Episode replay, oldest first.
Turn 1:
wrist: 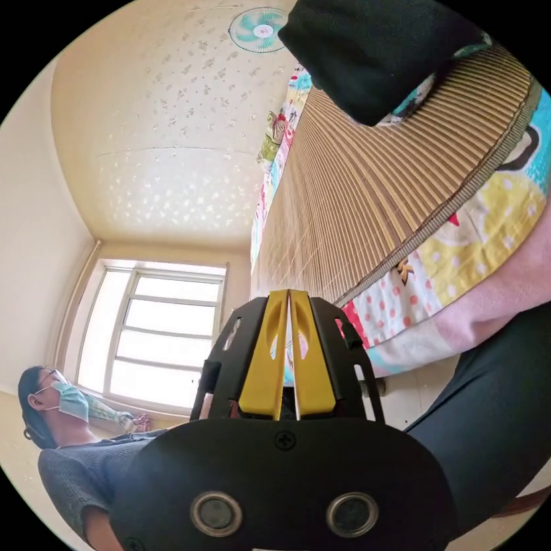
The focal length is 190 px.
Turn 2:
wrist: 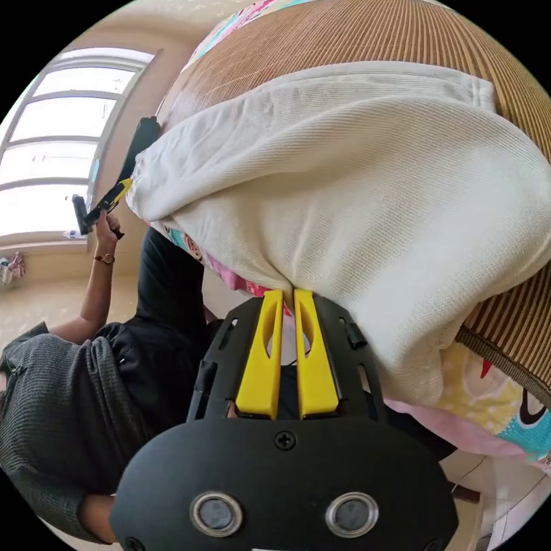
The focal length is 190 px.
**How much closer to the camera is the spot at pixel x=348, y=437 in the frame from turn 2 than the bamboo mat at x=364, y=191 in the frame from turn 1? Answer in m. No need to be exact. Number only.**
0.2

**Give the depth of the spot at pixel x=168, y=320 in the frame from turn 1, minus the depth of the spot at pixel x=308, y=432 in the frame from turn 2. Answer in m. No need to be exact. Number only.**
2.1

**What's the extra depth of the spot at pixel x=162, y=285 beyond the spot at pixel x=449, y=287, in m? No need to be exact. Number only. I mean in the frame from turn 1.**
2.3

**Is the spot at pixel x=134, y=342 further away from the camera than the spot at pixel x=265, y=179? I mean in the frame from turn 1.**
yep

